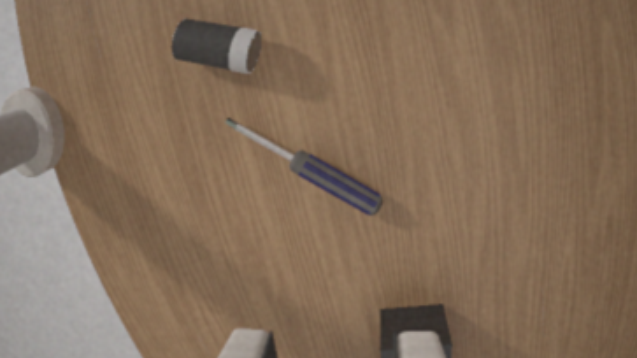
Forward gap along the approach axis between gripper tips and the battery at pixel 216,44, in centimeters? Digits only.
20.9

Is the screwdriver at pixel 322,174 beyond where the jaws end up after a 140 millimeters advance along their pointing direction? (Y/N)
Y.

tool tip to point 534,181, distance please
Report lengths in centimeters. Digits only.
28.2

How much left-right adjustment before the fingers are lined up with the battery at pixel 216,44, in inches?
left 4.0

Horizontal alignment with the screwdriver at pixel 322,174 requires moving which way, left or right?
left

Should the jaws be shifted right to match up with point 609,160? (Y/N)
Y.

